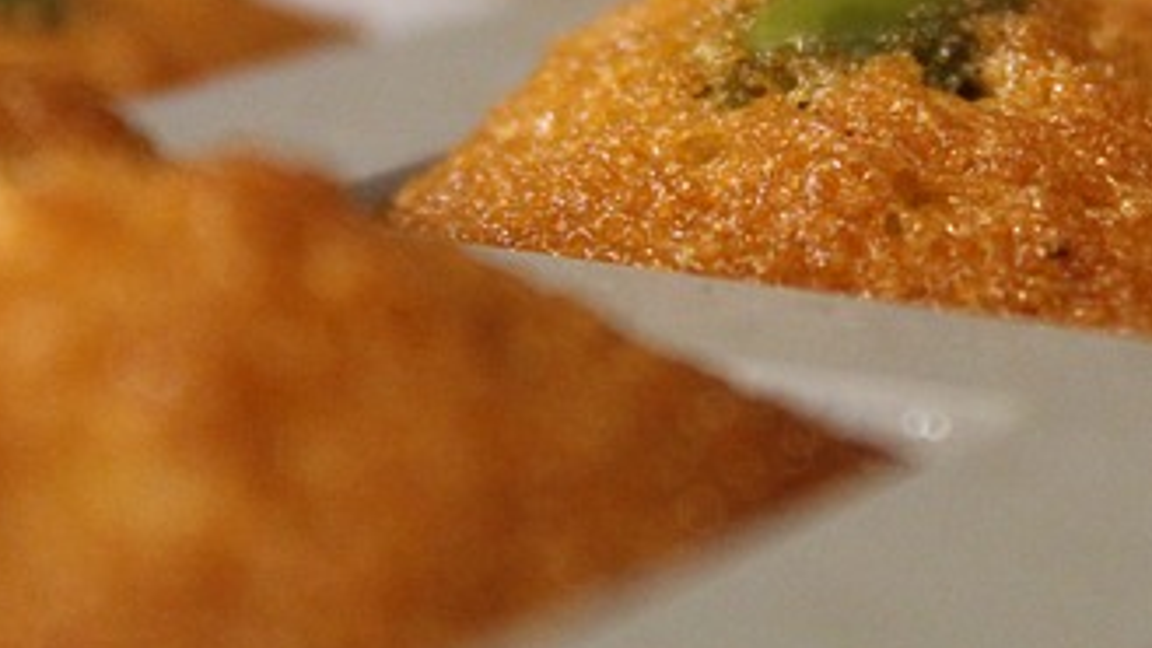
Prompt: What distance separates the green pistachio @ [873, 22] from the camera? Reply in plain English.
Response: I'd say 26.3 centimetres.

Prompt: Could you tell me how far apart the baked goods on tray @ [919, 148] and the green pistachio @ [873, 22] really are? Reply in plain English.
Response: 0.9 centimetres or so.

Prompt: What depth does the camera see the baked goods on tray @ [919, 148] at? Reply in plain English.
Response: Estimated at 25.6 centimetres.

